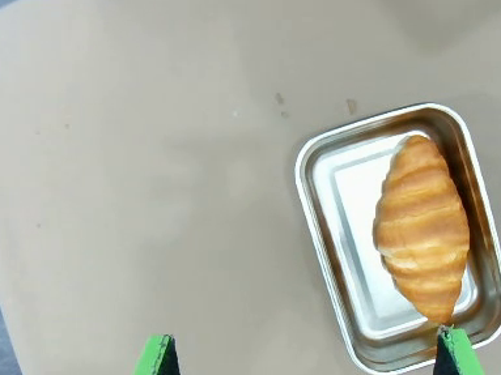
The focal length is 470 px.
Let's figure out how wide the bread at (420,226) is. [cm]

about 7.0 centimetres

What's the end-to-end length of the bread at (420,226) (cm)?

about 13.5 centimetres

